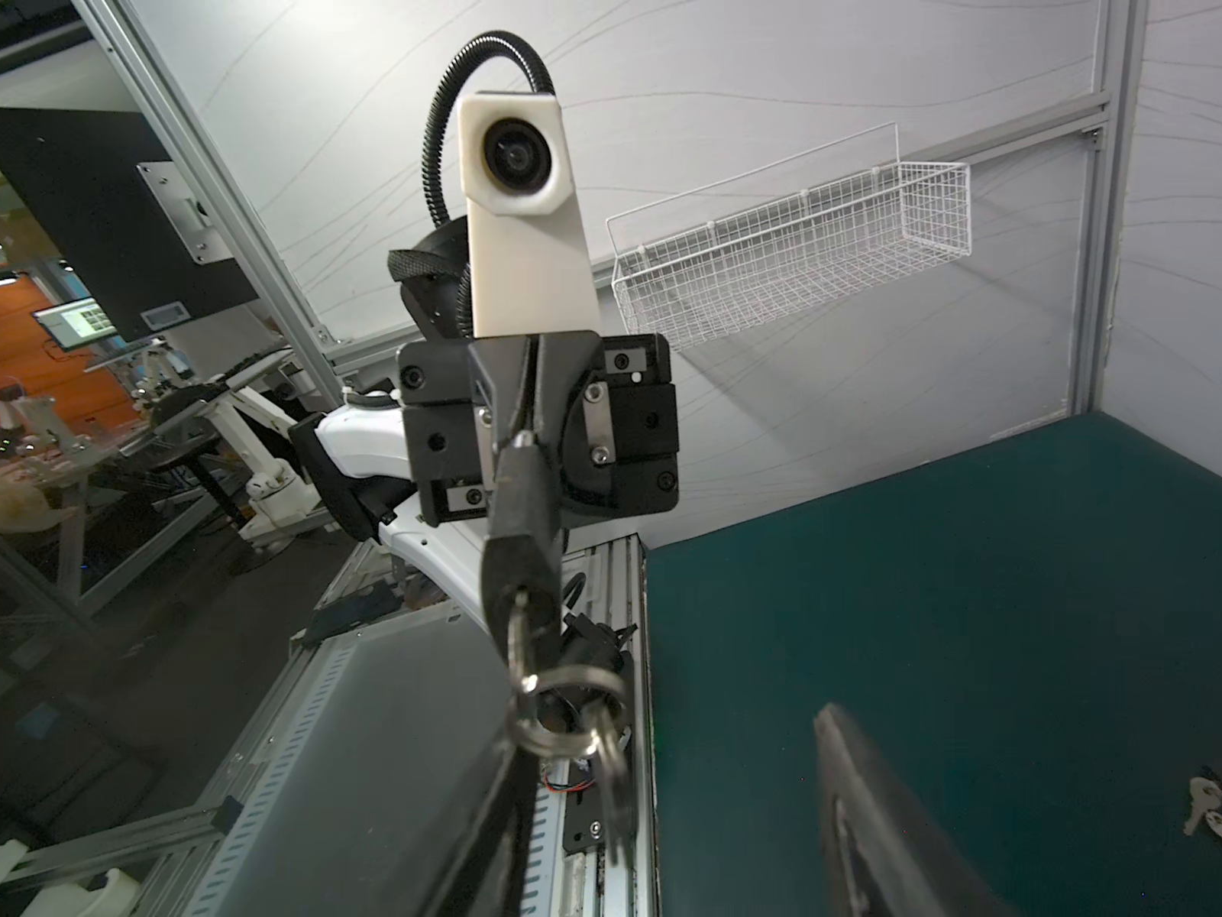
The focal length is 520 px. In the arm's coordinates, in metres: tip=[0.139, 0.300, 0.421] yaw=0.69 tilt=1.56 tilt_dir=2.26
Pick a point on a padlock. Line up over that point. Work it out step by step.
Padlock: pixel (526, 517)
Going straight down, the gripper lands: below the image
Gap right in the image ≈ -0.016 m
Gap up in the image ≈ 0.013 m
Image right, in the arm's axes = (cos(yaw), sin(yaw)) = (cos(0.69), sin(0.69)) = (0.771, 0.637)
Image up, in the arm's axes = (-sin(yaw), cos(yaw)) = (-0.637, 0.771)
Move = gap right * image right + gap up * image up = -0.016 * (0.771, 0.637) + 0.013 * (-0.637, 0.771) = (-0.021, 0.000) m
New position = tip + move = (0.139, 0.300) + (-0.021, 0.000) = (0.118, 0.300) m
Distance to move = sqrt((-0.021)^2 + 0.000^2) = 0.021 m
Lined up already (within 0.02 m)? 0.021 >= 0.02, so no
